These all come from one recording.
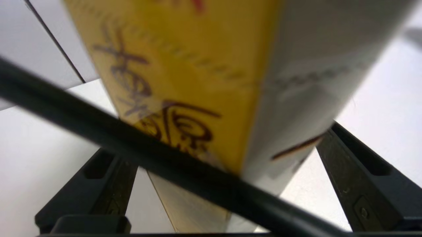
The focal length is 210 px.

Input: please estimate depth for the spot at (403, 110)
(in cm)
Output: 27.2 cm
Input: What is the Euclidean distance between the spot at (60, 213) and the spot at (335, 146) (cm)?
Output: 10.6 cm
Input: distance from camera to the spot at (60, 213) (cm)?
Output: 6.2 cm
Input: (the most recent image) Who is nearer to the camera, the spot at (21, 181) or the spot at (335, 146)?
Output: the spot at (335, 146)
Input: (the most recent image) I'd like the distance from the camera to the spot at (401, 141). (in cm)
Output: 24.8 cm
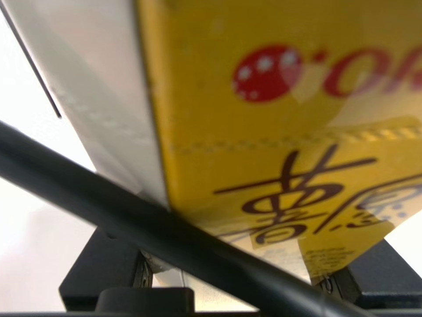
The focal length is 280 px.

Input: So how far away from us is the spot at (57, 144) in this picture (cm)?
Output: 29.1 cm
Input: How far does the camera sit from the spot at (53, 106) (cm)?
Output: 29.6 cm
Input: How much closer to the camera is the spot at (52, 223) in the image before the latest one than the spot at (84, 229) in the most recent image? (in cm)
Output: 18.0 cm
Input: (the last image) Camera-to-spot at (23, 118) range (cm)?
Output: 28.8 cm
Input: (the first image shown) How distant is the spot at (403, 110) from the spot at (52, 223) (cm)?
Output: 36.5 cm
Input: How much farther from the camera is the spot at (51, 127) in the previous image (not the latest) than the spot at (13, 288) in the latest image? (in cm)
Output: 5.1 cm
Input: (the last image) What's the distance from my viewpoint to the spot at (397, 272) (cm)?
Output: 10.5 cm
